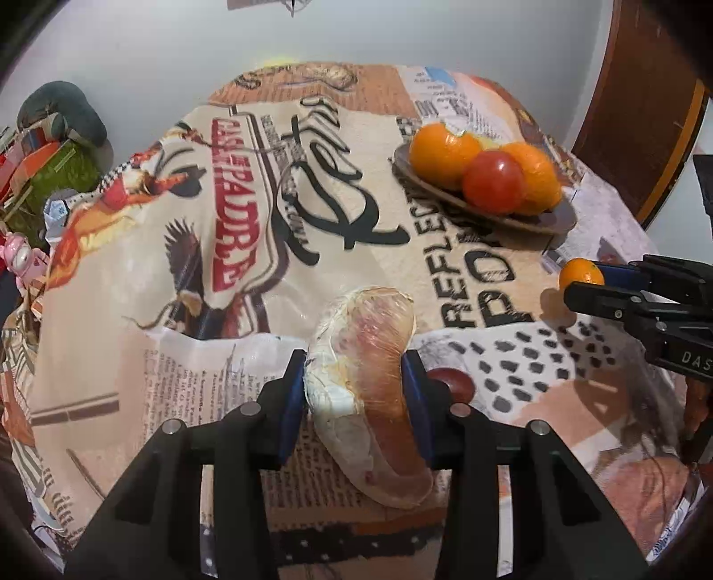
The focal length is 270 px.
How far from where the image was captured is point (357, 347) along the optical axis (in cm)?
11.3

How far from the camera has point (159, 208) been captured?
159 millimetres

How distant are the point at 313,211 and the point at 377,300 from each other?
96mm

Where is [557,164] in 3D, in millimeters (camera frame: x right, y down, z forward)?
(308, -188, 308)

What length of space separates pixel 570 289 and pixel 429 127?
0.16 meters

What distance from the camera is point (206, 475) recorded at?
0.09 metres

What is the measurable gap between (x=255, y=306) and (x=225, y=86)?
0.40m

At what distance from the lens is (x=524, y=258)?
0.18 metres

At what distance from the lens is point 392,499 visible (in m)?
0.09

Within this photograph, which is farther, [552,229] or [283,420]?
[552,229]

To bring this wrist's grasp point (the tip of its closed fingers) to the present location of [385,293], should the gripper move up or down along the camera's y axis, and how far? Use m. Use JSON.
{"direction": "up", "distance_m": 0.032}

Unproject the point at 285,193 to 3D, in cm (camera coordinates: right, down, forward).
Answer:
(-5.2, -6.8, 18.8)

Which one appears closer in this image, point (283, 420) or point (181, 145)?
point (283, 420)

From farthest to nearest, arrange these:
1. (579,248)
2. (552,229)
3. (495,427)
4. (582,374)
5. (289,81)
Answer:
(289,81), (579,248), (552,229), (582,374), (495,427)

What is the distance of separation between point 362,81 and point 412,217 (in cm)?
35.7

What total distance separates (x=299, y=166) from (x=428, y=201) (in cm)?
10.9

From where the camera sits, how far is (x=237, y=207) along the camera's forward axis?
0.19m

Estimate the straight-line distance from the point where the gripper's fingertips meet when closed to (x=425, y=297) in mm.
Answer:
57

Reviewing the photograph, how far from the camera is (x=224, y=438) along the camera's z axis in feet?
0.20

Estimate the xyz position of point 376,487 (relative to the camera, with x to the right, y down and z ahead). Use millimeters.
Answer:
(7, 79, 87)

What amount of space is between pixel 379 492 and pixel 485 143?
1.046 ft

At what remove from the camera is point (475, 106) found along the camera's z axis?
0.36 meters

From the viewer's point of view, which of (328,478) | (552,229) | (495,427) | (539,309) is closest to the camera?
(495,427)

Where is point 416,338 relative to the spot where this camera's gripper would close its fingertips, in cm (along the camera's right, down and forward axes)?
(3.2, -0.7, 1.5)

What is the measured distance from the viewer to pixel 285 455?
0.07 meters

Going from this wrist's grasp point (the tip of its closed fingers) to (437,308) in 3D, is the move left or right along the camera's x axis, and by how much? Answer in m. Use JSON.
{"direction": "right", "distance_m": 0.047}

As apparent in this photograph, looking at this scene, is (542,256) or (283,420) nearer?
(283,420)
